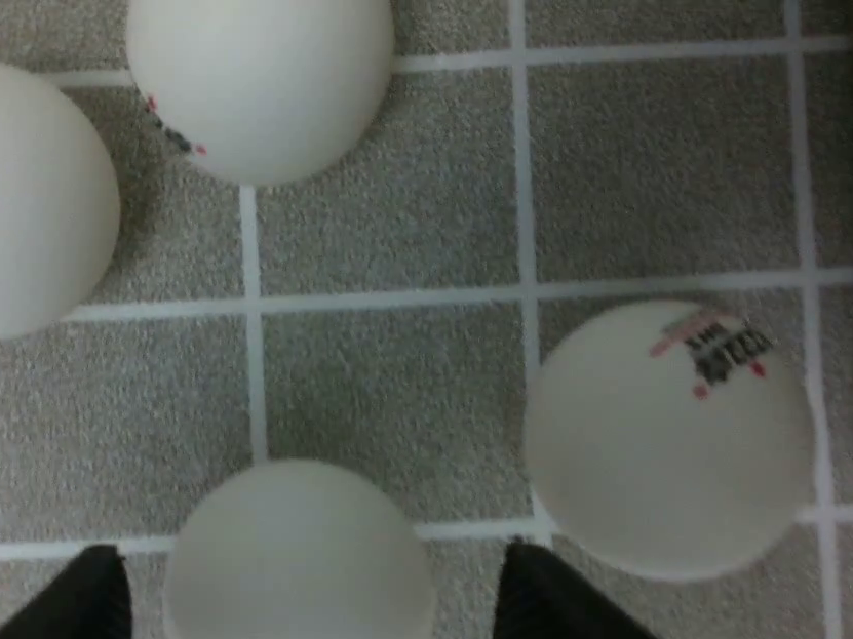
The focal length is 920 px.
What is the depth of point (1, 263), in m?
0.130
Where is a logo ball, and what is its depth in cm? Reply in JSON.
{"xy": [670, 440], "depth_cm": 12.1}
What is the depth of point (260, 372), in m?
0.159
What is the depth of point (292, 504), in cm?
13.6
